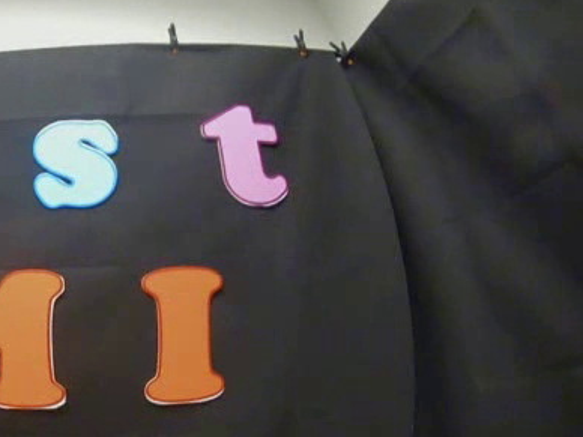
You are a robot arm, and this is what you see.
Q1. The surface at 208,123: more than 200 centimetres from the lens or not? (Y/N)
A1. N.

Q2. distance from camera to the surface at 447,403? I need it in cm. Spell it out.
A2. One hundred five centimetres.

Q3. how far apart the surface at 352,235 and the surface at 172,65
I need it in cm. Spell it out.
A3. Seventy-seven centimetres.

